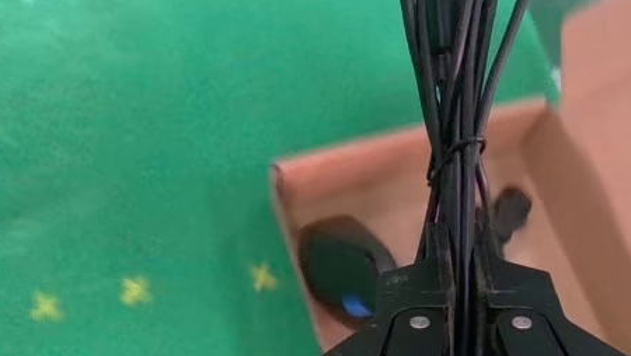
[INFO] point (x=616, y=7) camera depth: 33.9 cm
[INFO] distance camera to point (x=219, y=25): 42.7 cm
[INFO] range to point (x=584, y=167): 33.9 cm
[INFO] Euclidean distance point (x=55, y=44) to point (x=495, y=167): 28.0 cm
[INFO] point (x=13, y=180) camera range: 36.2 cm
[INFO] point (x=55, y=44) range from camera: 40.5 cm
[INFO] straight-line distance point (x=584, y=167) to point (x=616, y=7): 9.4 cm
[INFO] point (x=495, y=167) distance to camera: 39.6 cm
